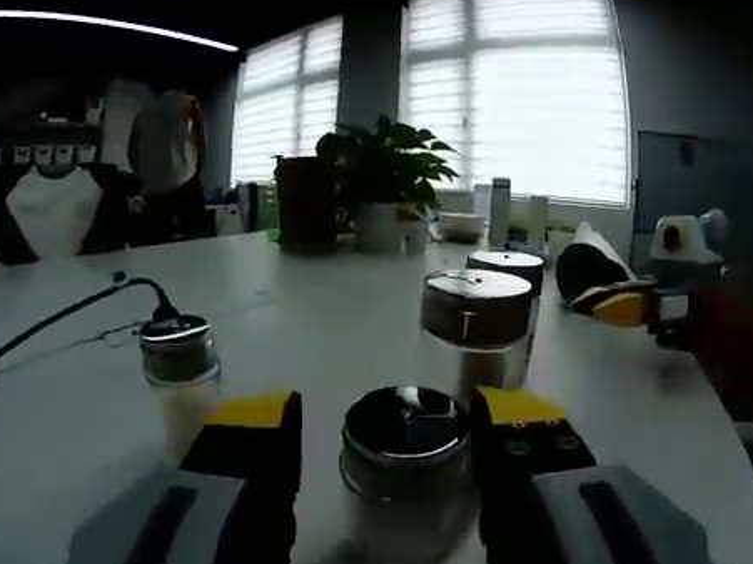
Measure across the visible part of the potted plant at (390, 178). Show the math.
Real size: about 30.3 cm
Edge pixels: (338, 200), (441, 158)
Apparent size = sqrt((441 - 338)^2 + (200 - 158)^2) = 111 px
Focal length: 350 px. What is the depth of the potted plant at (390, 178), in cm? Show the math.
Depth = focal length * real size / apparent size = 350 * 30.3 / 111 = 95.5 cm
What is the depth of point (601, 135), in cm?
197.0
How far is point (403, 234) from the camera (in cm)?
94.5
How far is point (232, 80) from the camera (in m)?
3.898
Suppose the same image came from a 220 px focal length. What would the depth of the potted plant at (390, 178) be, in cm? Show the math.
Depth = focal length * real size / apparent size = 220 * 30.3 / 111 = 60.1 cm
